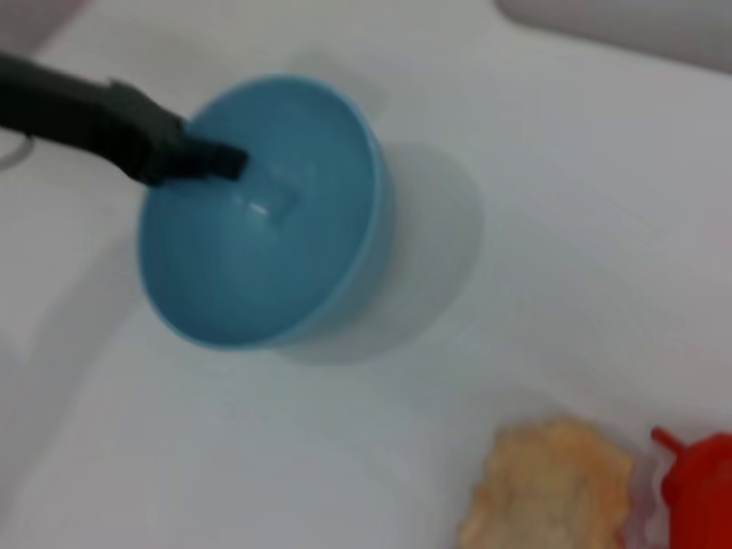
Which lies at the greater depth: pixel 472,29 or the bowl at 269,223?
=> Pixel 472,29
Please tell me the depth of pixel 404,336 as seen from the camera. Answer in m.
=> 0.369 metres
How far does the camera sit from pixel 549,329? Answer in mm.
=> 345 millimetres
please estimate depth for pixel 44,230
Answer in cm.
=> 51.3 centimetres
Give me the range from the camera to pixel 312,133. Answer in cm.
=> 38.9 centimetres
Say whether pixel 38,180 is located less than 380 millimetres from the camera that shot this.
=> No
